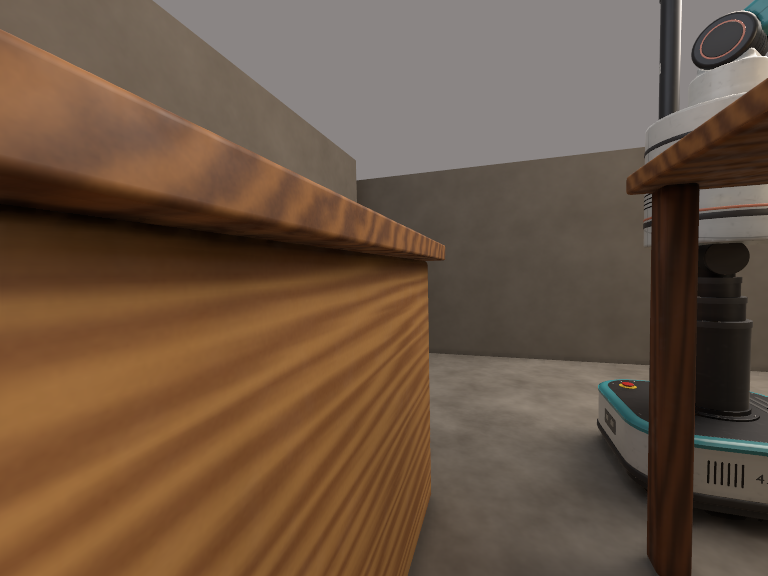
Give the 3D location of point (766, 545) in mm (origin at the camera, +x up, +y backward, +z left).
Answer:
(-543, -706, -807)

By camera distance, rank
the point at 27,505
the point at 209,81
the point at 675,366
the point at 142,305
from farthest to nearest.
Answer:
the point at 209,81
the point at 675,366
the point at 142,305
the point at 27,505

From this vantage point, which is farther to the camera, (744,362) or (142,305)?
(744,362)

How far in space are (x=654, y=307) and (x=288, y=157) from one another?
5.026ft

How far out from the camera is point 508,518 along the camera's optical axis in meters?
0.799

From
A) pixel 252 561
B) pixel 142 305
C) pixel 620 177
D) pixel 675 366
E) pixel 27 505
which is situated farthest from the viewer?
pixel 620 177

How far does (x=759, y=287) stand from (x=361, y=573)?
2.550 metres

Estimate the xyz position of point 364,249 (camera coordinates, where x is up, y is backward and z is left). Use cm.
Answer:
(4.6, -40.4, 2.3)

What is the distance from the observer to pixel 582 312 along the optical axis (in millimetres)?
2116

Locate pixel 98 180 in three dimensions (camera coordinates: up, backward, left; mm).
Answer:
(35, -111, 94)

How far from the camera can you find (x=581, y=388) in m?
1.654

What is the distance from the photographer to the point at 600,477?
0.948 metres

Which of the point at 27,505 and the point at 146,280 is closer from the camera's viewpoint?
the point at 27,505

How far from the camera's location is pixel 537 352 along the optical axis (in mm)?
2211

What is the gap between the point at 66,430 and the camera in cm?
13.5

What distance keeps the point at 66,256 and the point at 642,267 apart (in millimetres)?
2512

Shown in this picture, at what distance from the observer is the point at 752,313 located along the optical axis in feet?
6.082

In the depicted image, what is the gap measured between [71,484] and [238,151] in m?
0.162

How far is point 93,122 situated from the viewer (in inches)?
4.29

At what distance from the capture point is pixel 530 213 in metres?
2.183

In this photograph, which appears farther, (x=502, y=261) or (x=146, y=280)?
(x=502, y=261)

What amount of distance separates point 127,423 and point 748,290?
2.731m

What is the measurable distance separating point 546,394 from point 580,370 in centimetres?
52.1
